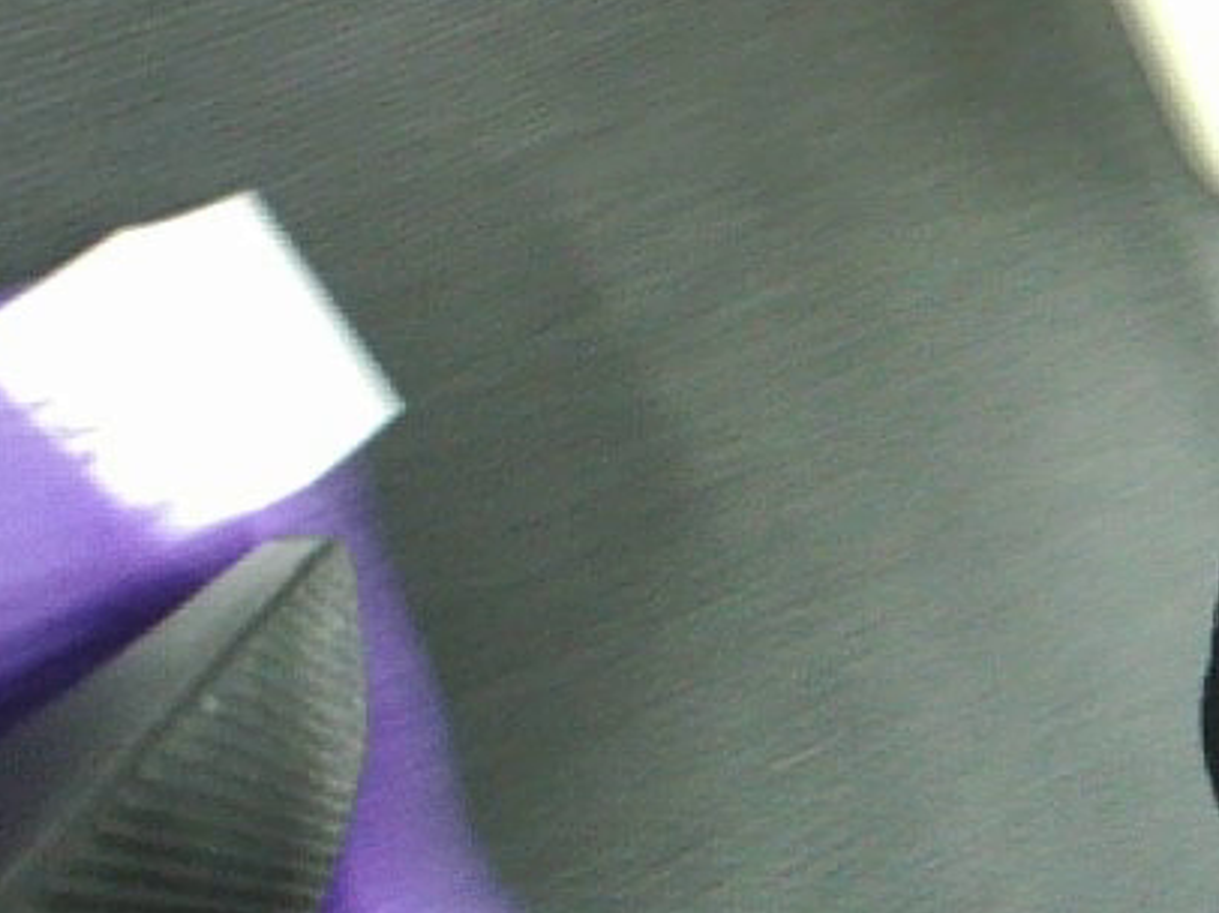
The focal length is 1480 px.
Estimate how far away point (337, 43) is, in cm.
16.2
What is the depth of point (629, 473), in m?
0.17
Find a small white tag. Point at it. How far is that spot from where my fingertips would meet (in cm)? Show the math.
Where the fingertips would meet: pixel (783, 642), depth ≈ 12.1 cm
Small white tag: pixel (175, 355), depth ≈ 13.9 cm
Forward = object depth − fingertip depth = 13.9 − 12.1 = 1.8 cm
Right of the fingertips ≈ -5.6 cm
Down from the fingertips ≈ -2.2 cm
Straight-line distance = √(forward² + right² + down²) = √(1.8² + (-5.6)² + (-2.2)²) = 6.3 cm
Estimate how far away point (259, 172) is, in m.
0.15
